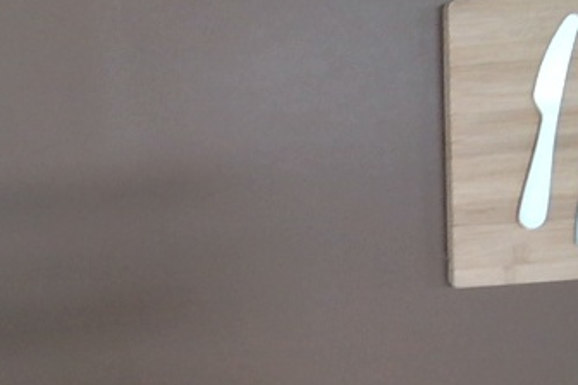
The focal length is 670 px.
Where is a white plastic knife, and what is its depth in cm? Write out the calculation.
Location: (556, 61)
Edge pixels: (527, 228), (563, 19)
Span in pixels = √((563 − 527)² + (228 − 19)²) = 212 px
True span ≈ 16.9 cm
Depth = focal length × true span / span in pixels = 670 × 16.9 / 212 = 53.4 cm
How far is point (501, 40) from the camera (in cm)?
52.9
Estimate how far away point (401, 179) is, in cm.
56.9
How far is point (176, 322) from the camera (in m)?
0.599
